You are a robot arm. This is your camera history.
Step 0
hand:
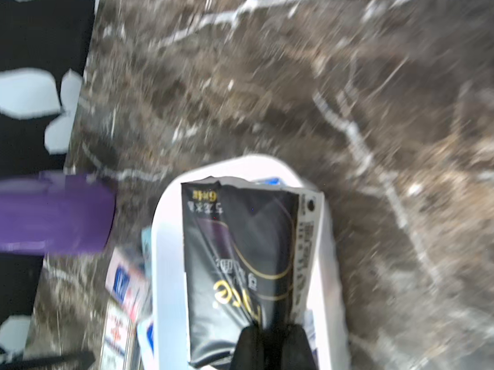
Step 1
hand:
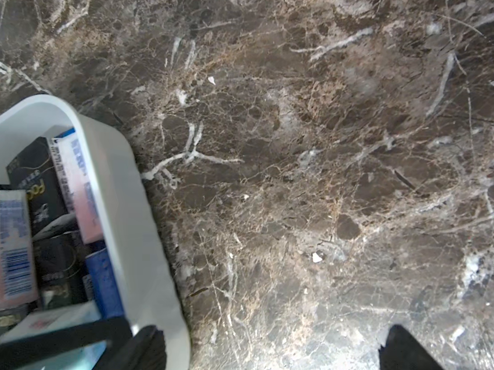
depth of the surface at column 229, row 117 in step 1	25 cm
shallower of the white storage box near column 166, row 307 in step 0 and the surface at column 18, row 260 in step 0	the white storage box near column 166, row 307 in step 0
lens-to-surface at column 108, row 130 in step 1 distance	24 cm
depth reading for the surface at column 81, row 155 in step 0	52 cm
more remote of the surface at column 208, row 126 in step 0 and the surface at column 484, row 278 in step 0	the surface at column 208, row 126 in step 0
